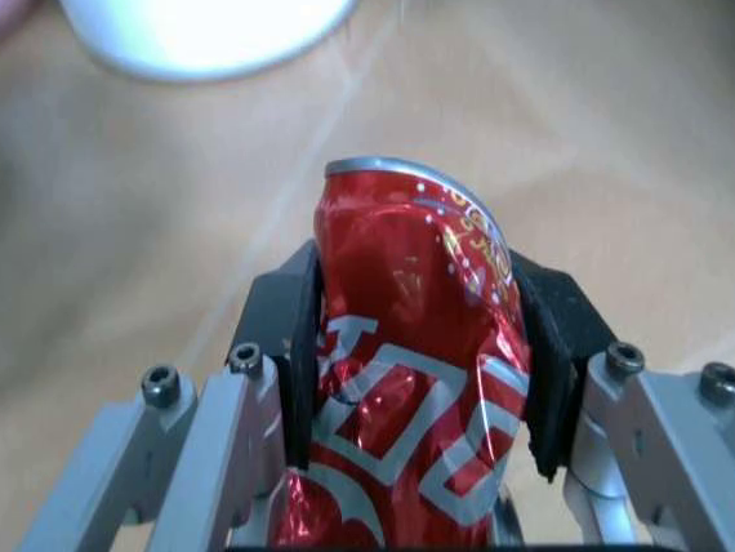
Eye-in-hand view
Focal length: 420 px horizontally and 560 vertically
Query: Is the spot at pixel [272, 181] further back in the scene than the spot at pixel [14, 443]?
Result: yes
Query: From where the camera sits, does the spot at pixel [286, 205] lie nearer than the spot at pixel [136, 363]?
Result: no
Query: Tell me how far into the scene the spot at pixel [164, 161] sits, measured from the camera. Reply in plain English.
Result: I'd say 14.3 inches.
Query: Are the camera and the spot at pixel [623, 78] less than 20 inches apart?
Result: yes
